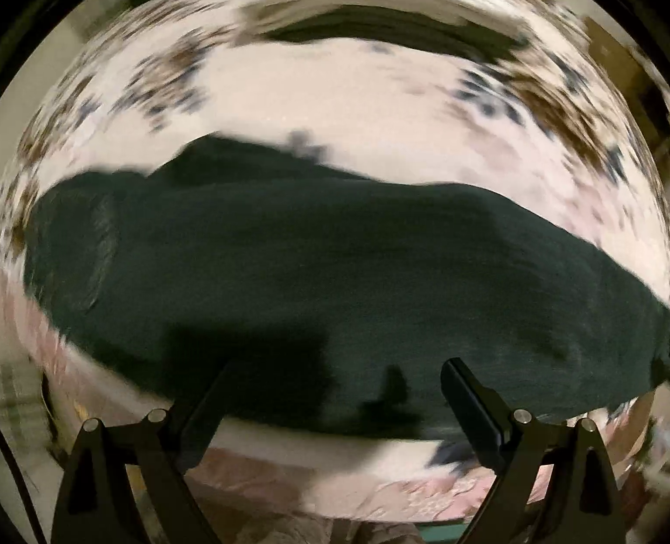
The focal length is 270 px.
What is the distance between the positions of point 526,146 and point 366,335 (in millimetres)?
198

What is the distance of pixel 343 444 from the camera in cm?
13.0

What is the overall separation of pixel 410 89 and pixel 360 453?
0.869 feet

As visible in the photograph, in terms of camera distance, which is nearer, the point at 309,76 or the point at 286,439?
the point at 286,439

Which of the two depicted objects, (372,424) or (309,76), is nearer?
(372,424)

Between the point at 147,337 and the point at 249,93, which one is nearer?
the point at 147,337

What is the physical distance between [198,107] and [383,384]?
26.2cm

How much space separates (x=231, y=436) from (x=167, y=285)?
0.100 metres

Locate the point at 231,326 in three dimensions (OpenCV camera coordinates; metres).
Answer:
(-0.054, 0.028, 0.130)

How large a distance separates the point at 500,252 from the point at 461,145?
0.282ft

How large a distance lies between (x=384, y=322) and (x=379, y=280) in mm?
21

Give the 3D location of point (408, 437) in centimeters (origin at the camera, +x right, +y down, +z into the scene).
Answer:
(4.0, 8.9, 12.1)

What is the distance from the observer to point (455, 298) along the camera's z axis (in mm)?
127

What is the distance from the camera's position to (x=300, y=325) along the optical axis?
129mm

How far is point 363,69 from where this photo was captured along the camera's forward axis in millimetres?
182

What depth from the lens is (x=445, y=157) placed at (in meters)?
0.160

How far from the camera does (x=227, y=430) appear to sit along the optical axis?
0.437 feet

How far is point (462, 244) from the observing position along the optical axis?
0.436 feet

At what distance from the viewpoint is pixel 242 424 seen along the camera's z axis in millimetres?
132

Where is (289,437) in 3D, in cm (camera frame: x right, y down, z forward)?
(-2.6, 9.4, 13.1)

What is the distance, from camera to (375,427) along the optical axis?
123mm
